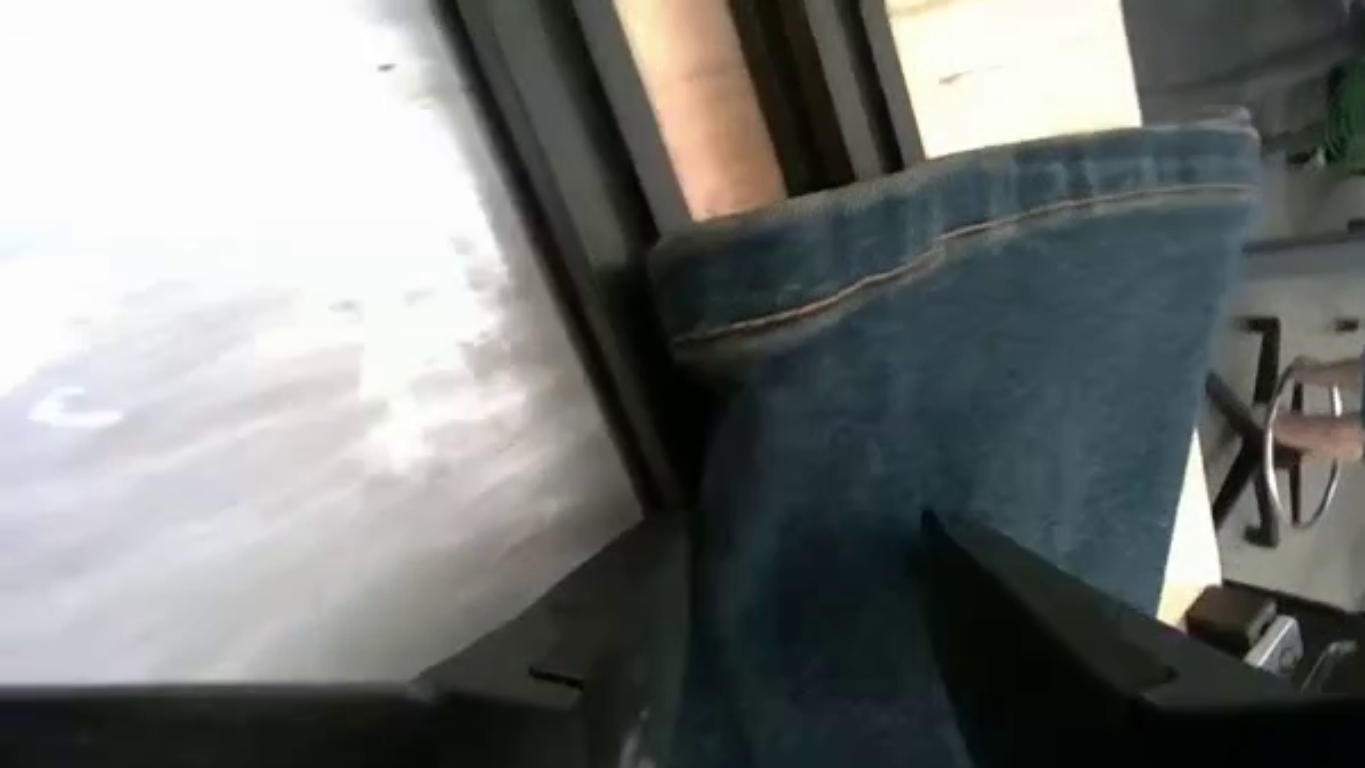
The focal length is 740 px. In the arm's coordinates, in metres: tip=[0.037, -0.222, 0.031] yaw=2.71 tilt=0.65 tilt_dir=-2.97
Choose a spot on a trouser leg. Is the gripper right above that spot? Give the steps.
Trouser leg: at (798, 548)
Going straight down, the gripper lands at: (802, 538)
Error right in the image ≈ -0.002 m
Error up in the image ≈ -0.001 m
Image right, in the arm's axes = (cos(yaw), sin(yaw)) = (cos(2.71), sin(2.71)) = (-0.908, 0.418)
Image up, in the arm's axes = (-sin(yaw), cos(yaw)) = (-0.418, -0.908)
Move = error right · image right + error up · image up = -0.002 · (-0.908, 0.418) + (-0.001) · (-0.418, -0.908) = (0.002, 0.000) m
New position = tip + move = (0.037, -0.222) + (0.002, 0.000) = (0.039, -0.222) m
Length of the move = √(0.002² + 0.000²) = 0.002 m
Lined up (within 0.02 m)? 0.002 < 0.02, so yes
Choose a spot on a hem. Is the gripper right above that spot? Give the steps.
Hem: at (958, 208)
Going straight down, the gripper lands at: (802, 538)
Error right in the image ≈ 0.017 m
Error up in the image ≈ 0.049 m
Image right, in the arm's axes = (cos(yaw), sin(yaw)) = (cos(2.71), sin(2.71)) = (-0.908, 0.418)
Image up, in the arm's axes = (-sin(yaw), cos(yaw)) = (-0.418, -0.908)
Move = error right · image right + error up · image up = 0.017 · (-0.908, 0.418) + 0.049 · (-0.418, -0.908) = (-0.036, -0.037) m
New position = tip + move = (0.037, -0.222) + (-0.036, -0.037) = (0.001, -0.259) m
Length of the move = √((-0.036)² + (-0.037)²) = 0.052 m
Lined up (within 0.02 m)? 0.052 ≥ 0.02, so no
